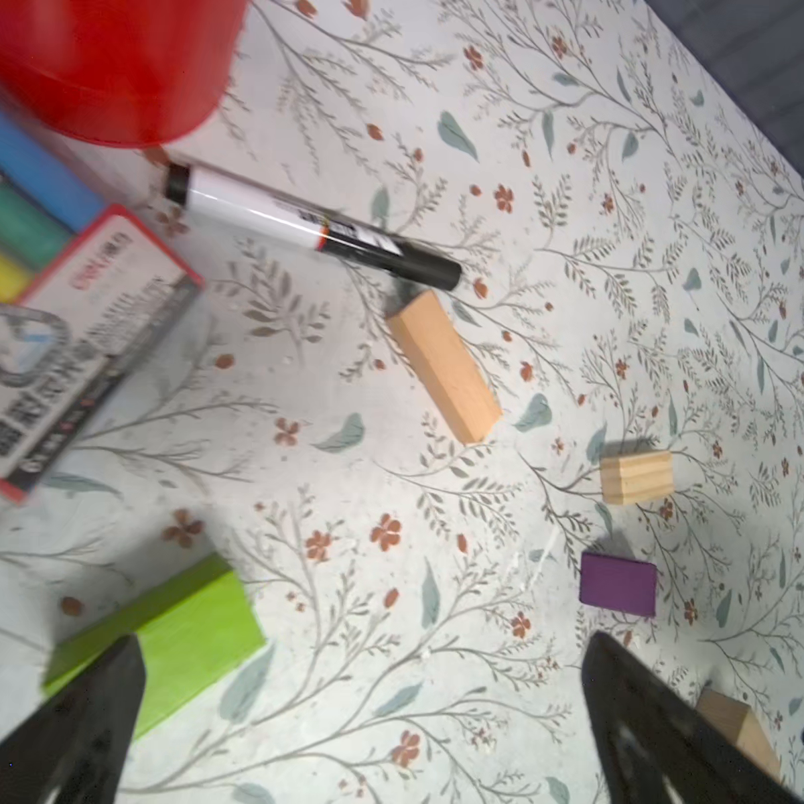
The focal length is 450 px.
Compute the real length of the wood block at (422, 327). In centimeters, please. Leave out the unit.
7.6
Quick check: width of the wood block at (422, 327), in centimeters? Leave out the unit.
2.9
Say how far the red cup at (118, 68) is from the black marker at (212, 193). In centimeters, please. Leave out the unit.
4.5
What's the as-the-crow-flies distance from the purple block at (618, 581) to the wood block at (422, 327), in centimeters? Leave out the unit.
19.6
